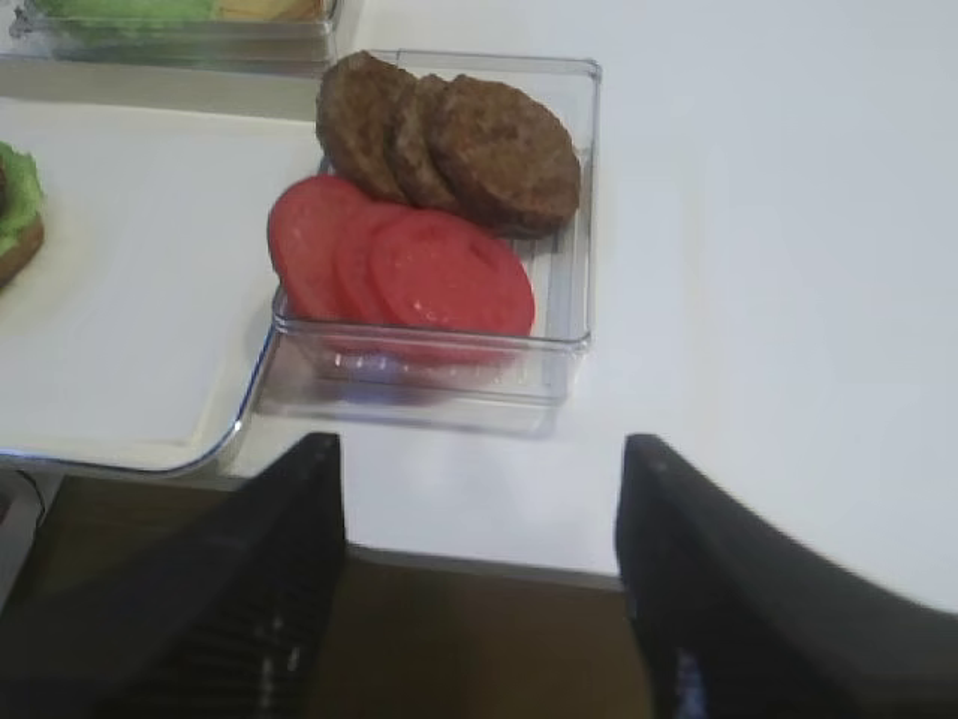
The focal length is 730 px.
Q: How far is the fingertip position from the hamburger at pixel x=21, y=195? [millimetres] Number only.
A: 352
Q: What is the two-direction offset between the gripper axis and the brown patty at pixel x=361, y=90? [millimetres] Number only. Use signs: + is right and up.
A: (-59, 47)
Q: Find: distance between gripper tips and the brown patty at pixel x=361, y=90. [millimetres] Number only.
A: 298
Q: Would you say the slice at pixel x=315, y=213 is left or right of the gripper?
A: left
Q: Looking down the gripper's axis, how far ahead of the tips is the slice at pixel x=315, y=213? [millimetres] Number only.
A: 217
